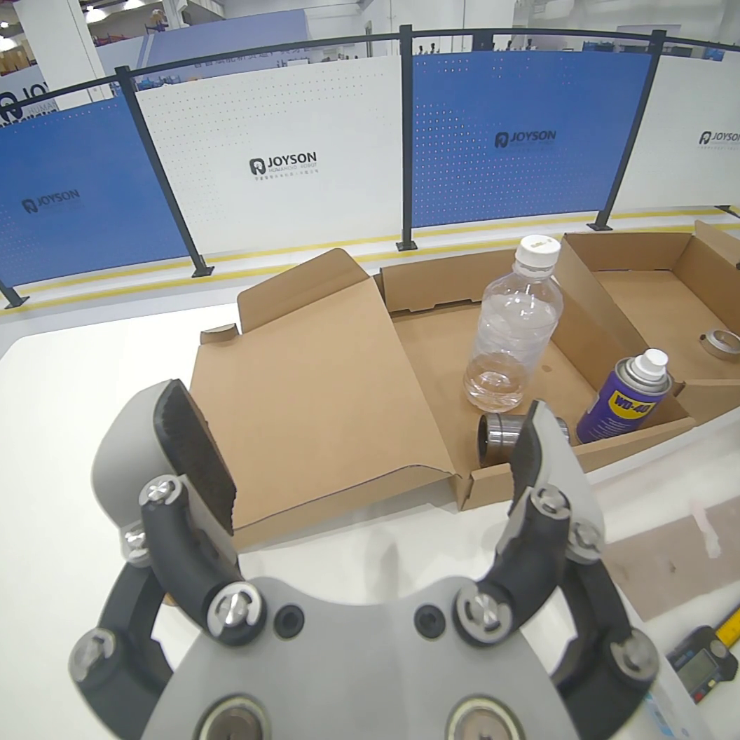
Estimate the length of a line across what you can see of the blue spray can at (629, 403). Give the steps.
Real size ≈ 4.2 cm
Endpoints: (605, 382), (645, 417)
Size in the image = sqrt((645 - 605)^2 + (417 - 382)^2) = 53 px
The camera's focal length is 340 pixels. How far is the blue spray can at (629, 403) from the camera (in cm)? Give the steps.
Depth = focal length * real size / size in the image = 340 * 4.2 / 53 = 26.9 cm
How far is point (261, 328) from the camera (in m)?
0.47
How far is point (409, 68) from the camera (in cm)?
166.2
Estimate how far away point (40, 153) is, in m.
1.72
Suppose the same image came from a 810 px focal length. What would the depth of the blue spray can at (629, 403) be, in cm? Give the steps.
Depth = focal length * real size / size in the image = 810 * 4.2 / 53 = 64.2 cm
